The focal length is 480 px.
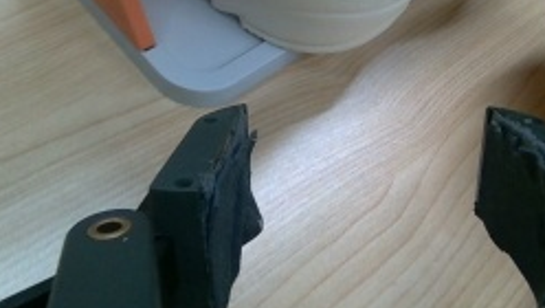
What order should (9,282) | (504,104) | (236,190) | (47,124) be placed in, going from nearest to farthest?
1. (236,190)
2. (9,282)
3. (47,124)
4. (504,104)

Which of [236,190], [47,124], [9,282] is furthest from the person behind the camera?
[47,124]

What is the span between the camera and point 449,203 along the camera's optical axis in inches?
7.91

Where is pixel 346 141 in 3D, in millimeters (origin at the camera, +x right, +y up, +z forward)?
(32, 5, 203)

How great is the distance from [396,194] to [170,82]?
102 millimetres

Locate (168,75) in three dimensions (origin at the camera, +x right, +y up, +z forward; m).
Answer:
(-0.039, 0.030, 0.186)

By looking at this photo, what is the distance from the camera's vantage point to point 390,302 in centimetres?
17.7

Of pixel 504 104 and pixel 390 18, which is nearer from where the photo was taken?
pixel 390 18

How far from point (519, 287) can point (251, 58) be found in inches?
5.76

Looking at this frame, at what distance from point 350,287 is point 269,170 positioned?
5.4 cm

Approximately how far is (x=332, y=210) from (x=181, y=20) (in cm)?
10.0

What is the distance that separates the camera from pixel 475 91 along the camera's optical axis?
232mm

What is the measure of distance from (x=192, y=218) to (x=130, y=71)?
0.136 metres

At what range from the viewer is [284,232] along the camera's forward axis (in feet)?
0.593

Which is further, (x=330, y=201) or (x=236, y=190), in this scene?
(x=330, y=201)

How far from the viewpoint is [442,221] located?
19.6 centimetres

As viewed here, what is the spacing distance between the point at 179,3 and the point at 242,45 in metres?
0.033

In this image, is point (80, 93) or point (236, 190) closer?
point (236, 190)

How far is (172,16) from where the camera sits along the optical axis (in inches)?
7.94

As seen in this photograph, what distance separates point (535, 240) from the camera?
0.266ft

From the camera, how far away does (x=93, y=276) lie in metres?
0.064

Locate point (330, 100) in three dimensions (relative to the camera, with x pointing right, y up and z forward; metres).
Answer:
(0.026, 0.024, 0.211)

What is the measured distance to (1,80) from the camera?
0.184m
